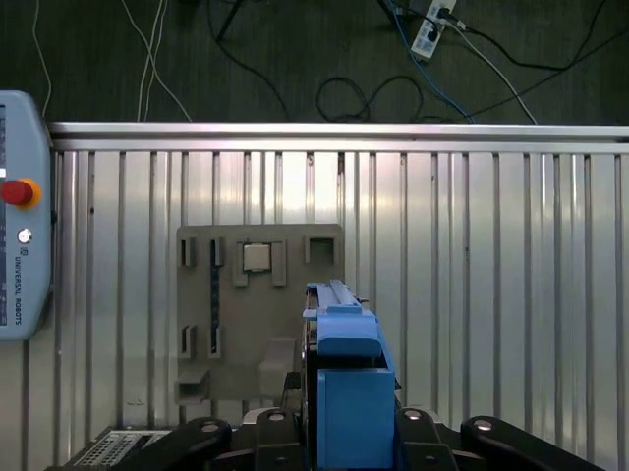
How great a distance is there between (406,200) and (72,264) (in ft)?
1.428

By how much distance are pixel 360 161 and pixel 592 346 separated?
0.382 meters

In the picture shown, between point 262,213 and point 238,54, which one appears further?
point 238,54

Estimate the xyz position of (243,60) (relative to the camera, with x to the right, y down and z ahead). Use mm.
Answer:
(-239, -625, 1348)

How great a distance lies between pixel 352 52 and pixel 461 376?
1193 millimetres

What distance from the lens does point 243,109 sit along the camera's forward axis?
1345mm

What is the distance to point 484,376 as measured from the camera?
0.494 m

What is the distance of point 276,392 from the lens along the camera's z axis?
344mm

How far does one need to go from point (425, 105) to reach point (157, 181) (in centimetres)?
111.4

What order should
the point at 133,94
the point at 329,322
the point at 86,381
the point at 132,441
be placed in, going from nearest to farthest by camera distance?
1. the point at 329,322
2. the point at 132,441
3. the point at 86,381
4. the point at 133,94

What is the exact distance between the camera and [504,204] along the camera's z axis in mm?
500

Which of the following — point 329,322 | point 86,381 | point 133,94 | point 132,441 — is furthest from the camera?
point 133,94

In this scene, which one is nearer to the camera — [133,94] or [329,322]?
[329,322]

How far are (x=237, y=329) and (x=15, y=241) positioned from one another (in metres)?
0.282

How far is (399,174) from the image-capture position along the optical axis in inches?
19.71

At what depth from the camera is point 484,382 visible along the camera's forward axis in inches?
19.46

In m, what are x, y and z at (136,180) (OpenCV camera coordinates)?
(-0.225, -0.077, 0.496)

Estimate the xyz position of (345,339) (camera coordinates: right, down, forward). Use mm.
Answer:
(9, 28, 110)

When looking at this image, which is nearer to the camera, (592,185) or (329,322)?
(329,322)

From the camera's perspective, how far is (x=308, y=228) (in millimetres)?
489

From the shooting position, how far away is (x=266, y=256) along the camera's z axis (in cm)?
47.9

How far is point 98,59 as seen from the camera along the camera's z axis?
4.434 ft
